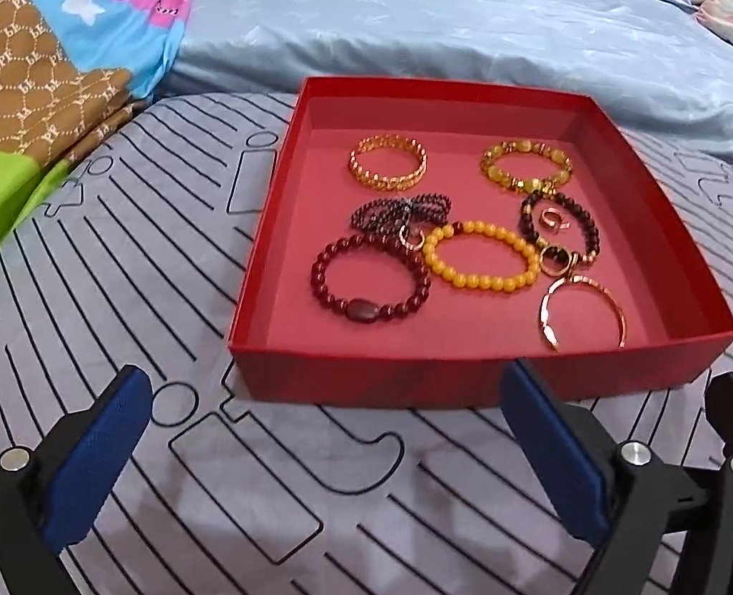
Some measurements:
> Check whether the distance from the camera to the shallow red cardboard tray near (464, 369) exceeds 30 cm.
No
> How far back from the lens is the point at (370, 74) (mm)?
413 mm
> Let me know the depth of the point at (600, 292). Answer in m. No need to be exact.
0.24 m
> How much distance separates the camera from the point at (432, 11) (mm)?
463 mm
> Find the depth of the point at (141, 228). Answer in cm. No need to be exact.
27 cm
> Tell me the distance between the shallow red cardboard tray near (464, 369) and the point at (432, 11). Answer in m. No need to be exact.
0.49 m
